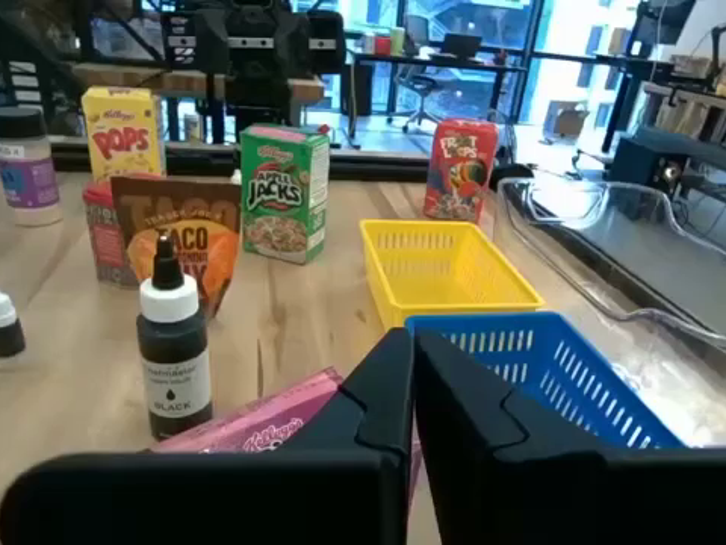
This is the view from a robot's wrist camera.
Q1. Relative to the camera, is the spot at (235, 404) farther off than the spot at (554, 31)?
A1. no

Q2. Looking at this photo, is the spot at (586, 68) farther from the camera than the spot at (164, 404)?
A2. yes

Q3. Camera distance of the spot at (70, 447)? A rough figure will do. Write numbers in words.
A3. two hundred seventy-one millimetres

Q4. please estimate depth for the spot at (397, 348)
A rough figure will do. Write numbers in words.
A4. ninety-three millimetres

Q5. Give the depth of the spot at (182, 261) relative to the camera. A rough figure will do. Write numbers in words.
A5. three hundred forty-seven millimetres

